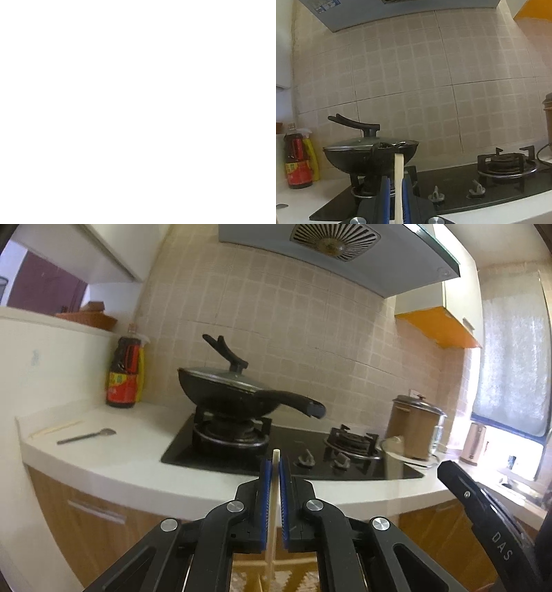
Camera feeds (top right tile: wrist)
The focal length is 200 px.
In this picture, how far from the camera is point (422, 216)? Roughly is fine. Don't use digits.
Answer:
eight centimetres
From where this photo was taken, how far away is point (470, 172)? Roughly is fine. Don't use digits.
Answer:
sixty-five centimetres
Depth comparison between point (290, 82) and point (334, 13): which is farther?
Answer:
point (290, 82)
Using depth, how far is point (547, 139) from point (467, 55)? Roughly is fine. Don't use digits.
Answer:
fifty-eight centimetres
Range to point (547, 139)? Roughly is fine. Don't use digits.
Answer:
eighty-six centimetres
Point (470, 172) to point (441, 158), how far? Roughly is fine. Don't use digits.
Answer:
twenty-three centimetres
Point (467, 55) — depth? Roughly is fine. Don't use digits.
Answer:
ninety-one centimetres
